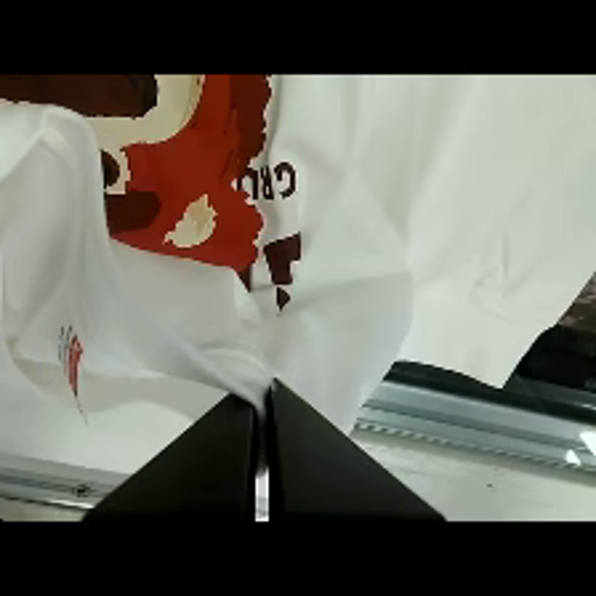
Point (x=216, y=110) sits 28.8cm from the camera.
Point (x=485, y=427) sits 41.7cm from the camera.
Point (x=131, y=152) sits 29.1cm from the camera.
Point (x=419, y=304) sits 36.3cm from the camera.
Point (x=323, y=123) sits 30.0cm from the camera.
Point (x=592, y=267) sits 36.3cm from the camera.
